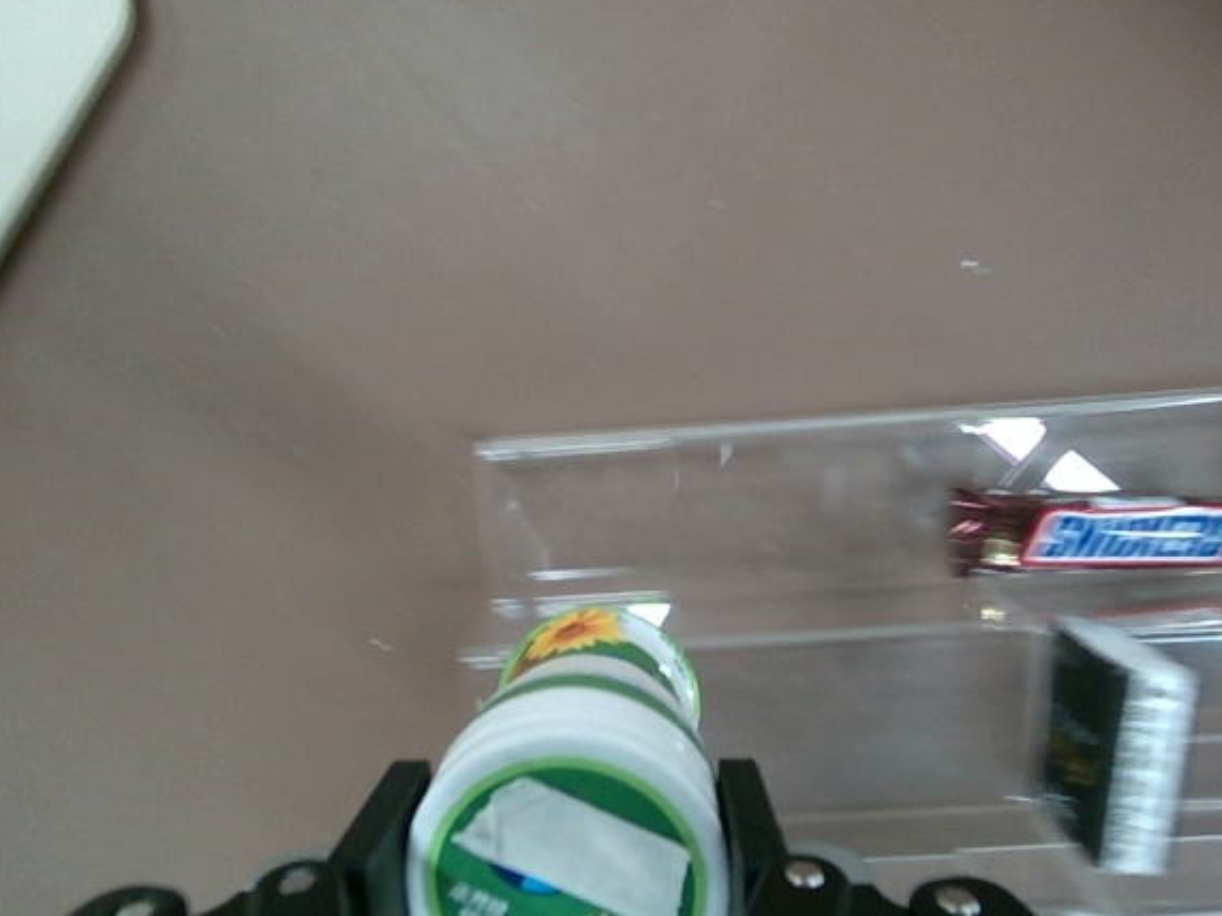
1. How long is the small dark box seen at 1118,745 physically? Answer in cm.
8.2 centimetres
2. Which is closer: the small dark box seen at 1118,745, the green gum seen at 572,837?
the green gum
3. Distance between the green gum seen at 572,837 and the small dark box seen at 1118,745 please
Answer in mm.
227 millimetres
